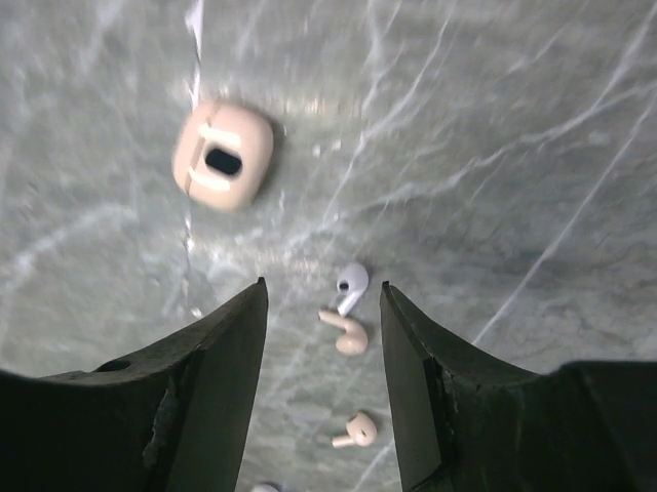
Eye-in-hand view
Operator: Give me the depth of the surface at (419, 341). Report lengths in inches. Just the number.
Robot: 4
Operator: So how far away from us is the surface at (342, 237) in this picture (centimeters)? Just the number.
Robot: 22
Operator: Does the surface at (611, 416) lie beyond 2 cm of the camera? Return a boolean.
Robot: True
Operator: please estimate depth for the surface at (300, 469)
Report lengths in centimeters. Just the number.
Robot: 26
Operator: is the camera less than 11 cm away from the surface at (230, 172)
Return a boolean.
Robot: False
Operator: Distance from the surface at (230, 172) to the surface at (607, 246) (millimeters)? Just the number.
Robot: 185
